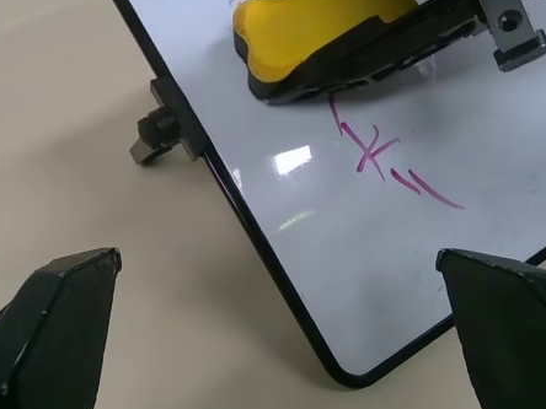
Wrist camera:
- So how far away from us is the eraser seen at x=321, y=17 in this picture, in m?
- The eraser seen at x=321, y=17 sits about 0.172 m away.
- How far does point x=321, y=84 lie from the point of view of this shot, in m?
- The depth is 0.170 m.
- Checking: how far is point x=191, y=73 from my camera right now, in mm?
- The depth is 183 mm.
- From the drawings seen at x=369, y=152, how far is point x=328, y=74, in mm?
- Estimated: 41 mm.
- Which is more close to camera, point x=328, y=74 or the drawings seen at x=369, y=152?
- Point x=328, y=74 is closer to the camera.
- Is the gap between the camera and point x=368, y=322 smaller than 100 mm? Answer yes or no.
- no
